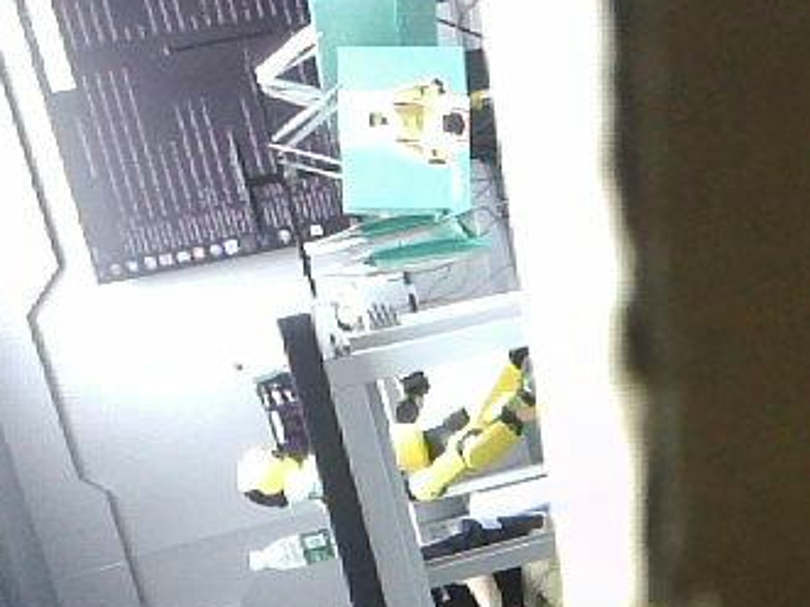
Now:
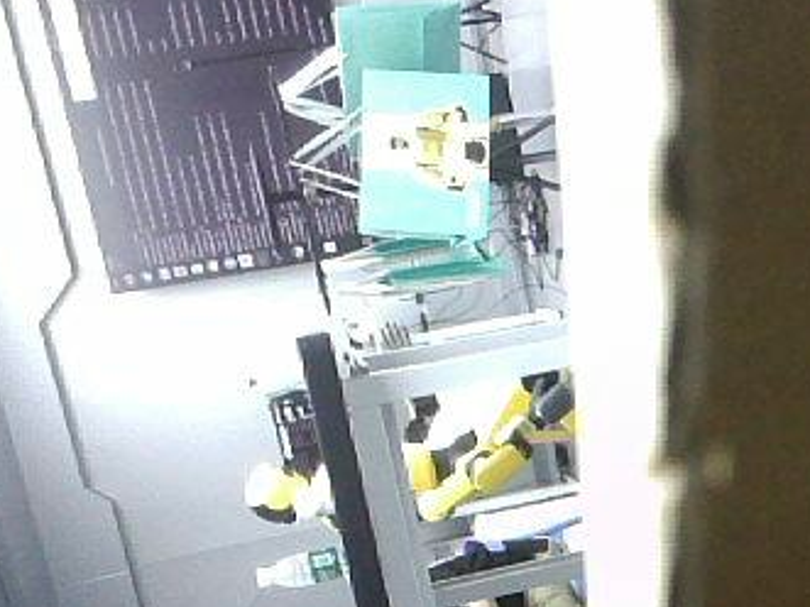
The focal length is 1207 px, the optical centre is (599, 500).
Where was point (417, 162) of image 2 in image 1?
[397, 138]
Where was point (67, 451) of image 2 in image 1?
[60, 444]
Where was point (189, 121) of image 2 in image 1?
[169, 107]
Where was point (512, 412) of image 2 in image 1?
[502, 389]
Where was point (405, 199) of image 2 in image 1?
[386, 176]
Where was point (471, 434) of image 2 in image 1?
[461, 412]
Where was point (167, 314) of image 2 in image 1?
[153, 302]
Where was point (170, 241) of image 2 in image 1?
[154, 229]
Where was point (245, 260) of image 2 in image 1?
[231, 246]
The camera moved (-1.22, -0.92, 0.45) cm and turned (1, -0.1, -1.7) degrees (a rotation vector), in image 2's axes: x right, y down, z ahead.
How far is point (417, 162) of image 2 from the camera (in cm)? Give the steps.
In image 1: (397, 138)
Lens distortion: small
Corrected for the turn = (397, 138) rotated by (-1, 0.1, 1.7) degrees = (411, 155)
Disparity in y = 155 - 162 = -7 px, too small to triangulate
Estimated depth ≈ 235.1 cm
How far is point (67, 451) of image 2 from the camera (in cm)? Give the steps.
In image 1: (60, 444)
Lens distortion: small
Corrected for the turn = (60, 444) rotated by (-1, 0.1, 1.7) degrees = (65, 449)
Disparity in x = 65 - 67 = -2 px, too small to triangulate
Estimated depth ≈ 514.6 cm
